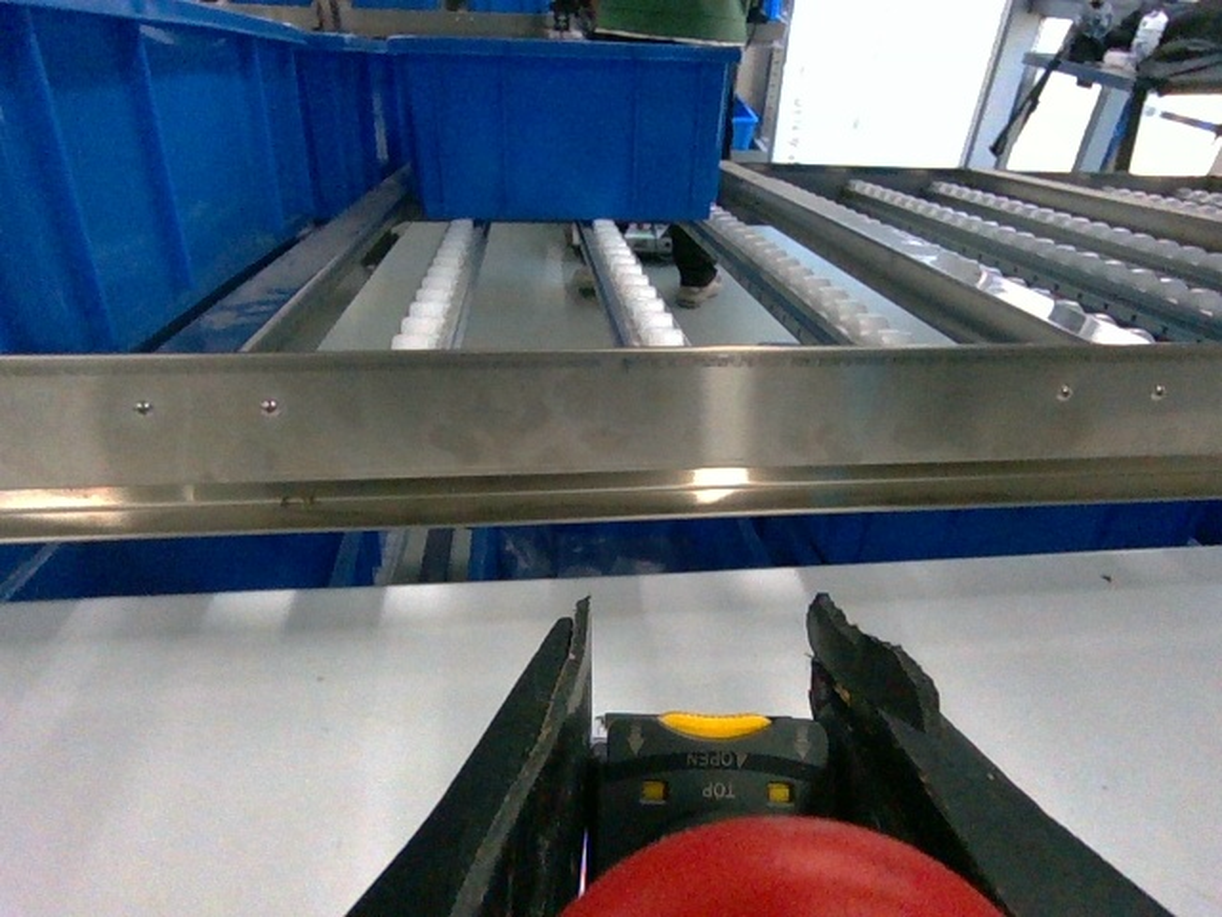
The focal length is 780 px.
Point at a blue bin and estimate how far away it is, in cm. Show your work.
Pixel: (510, 144)
Edges: (413, 127), (720, 134)
Size in pixels = √((720 - 413)² + (134 - 127)²) = 307 px
Actual size ≈ 31.7 cm
Depth = focal length · actual size / size in pixels = 780 · 31.7 / 307 = 80.5 cm
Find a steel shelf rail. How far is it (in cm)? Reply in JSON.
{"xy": [121, 447], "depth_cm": 35.9}
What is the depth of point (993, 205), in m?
1.137
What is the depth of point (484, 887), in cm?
6.1
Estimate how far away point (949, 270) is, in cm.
56.5
